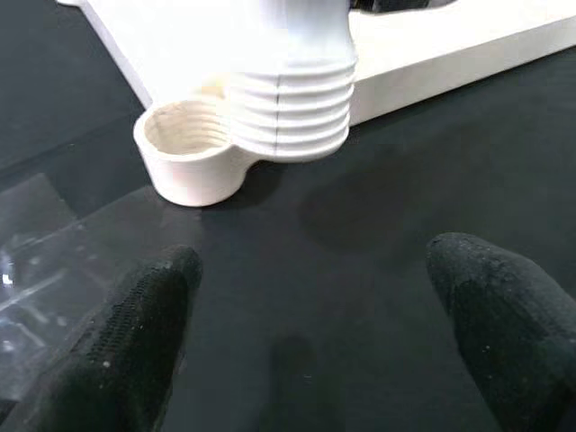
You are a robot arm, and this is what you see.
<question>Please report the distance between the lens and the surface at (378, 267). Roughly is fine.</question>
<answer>7in or so.</answer>
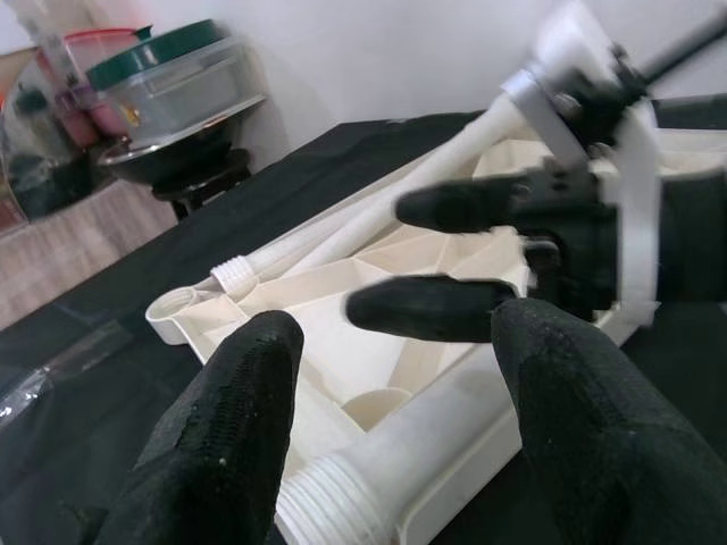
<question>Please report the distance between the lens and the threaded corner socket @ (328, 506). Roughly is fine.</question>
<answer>7in or so.</answer>
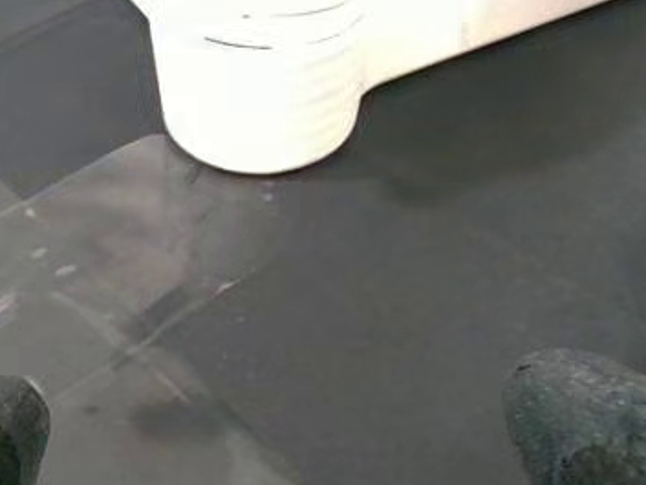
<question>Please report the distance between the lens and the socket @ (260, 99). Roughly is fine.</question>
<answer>9in or so.</answer>
